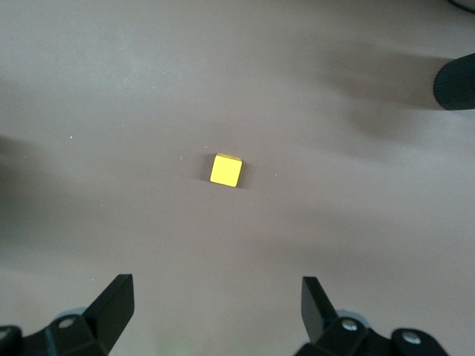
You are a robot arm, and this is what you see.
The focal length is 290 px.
1. Need depth of the block near x=225, y=169 from the camera. Reply in plain English.
Around 531 millimetres.
2. Wrist camera view: which way, up or down, to aim the gripper at the block near x=225, y=169? Reply in plain English.
Go up.
